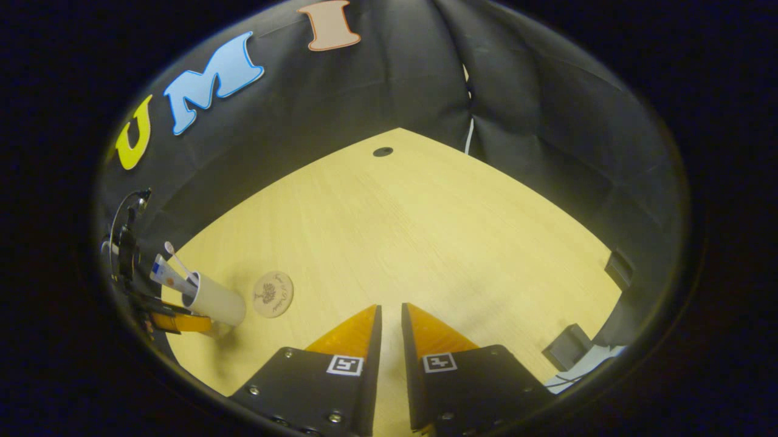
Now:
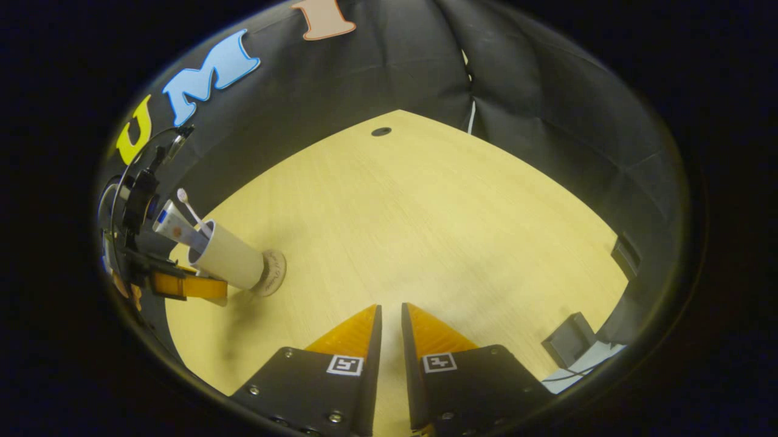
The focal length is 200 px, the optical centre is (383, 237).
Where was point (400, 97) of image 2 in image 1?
[401, 115]
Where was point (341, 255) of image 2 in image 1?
[346, 273]
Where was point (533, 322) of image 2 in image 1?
[533, 333]
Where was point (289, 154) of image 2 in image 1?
[290, 169]
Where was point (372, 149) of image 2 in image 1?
[373, 169]
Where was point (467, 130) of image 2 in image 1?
[464, 150]
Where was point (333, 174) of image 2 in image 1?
[335, 192]
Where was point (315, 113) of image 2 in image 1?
[317, 129]
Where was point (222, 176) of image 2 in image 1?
[222, 187]
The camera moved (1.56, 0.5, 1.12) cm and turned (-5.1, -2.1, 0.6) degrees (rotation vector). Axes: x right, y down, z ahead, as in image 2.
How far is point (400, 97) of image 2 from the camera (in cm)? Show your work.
Match in image 1: (401, 115)
Lens distortion: too large to triangulate
Depth by eye ≈ 51.8 cm
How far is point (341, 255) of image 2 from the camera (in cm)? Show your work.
Match in image 1: (346, 273)
Lens distortion: small
Without the rotation = (346, 273) rotated by (5.1, 2.1, -0.6) degrees = (354, 255)
Shift in x = 354 - 341 = 13 px
Pixels from centre = 354 - 383 = -29 px
Depth = (focal length * move right - pixels from centre * move ahead) / shift = (200 * 1.56 - (-29) * 1.12) / 13 = (312 - (-32.48)) / 13 = 344.48 / 13 = 26.5 cm
